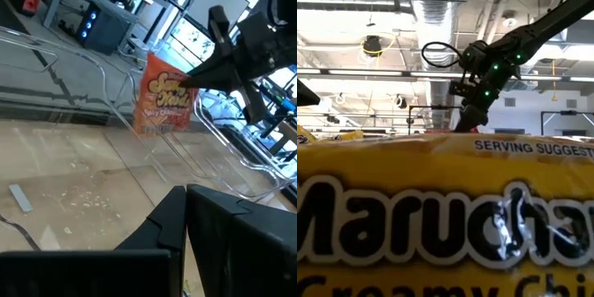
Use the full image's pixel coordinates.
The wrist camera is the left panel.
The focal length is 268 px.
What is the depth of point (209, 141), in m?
0.677
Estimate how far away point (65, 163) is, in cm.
32.6
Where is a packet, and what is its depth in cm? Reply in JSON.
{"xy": [161, 103], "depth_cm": 40.4}
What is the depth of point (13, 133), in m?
0.312
